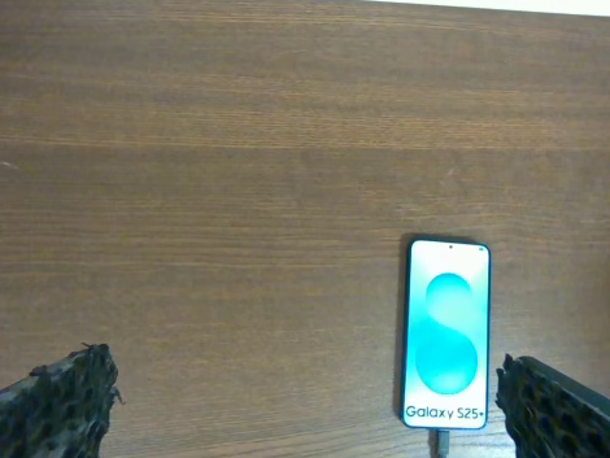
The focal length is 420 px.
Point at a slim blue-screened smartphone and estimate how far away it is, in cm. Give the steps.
Position in the image: (448, 265)
Edges: (444, 428), (448, 240)
Apparent size = √((448 - 444)² + (428 - 240)²) = 188 px
Actual size ≈ 15.9 cm
Depth = focal length × actual size / apparent size = 420 × 15.9 / 188 = 35.5 cm
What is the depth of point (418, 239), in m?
0.380
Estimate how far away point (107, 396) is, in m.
0.094
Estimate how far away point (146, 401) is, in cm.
33.0
